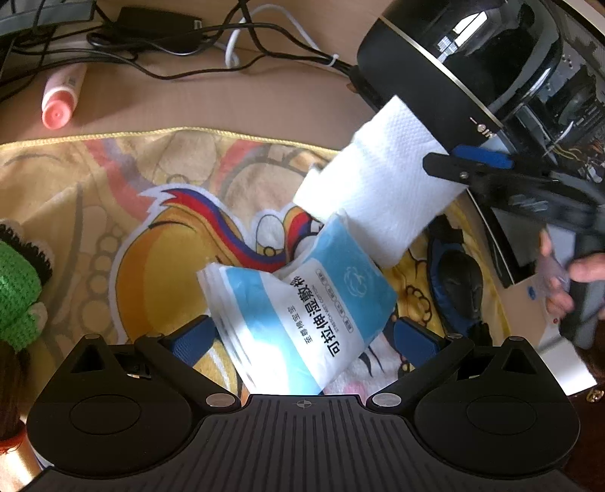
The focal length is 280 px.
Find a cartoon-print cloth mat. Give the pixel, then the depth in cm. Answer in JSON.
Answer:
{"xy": [150, 196], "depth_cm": 16.5}

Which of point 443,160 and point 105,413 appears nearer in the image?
point 105,413

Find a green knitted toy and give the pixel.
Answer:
[19, 287]

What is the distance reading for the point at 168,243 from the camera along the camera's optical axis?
0.520 feet

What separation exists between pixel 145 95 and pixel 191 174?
10.8cm

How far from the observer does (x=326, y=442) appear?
4.5 centimetres

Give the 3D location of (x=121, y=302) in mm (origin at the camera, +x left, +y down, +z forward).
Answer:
(100, 29, 129)

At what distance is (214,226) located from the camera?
17.9 centimetres

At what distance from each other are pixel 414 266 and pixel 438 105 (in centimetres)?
16.3

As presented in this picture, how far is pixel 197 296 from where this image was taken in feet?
0.504

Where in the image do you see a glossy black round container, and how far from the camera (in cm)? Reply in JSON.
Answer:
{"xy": [454, 56], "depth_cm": 19.4}

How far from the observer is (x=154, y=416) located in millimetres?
49

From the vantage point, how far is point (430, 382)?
66 mm

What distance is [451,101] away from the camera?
219 millimetres

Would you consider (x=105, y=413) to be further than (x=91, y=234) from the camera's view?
No

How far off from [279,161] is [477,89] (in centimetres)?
21.1

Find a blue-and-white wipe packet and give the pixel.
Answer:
[302,313]

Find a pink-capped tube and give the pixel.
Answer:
[57, 99]

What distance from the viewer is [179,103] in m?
0.216

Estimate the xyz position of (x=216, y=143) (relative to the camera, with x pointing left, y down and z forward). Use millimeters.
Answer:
(71, -86, 213)

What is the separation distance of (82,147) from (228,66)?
18.1cm

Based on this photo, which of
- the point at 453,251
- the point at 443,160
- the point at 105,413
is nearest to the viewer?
the point at 105,413
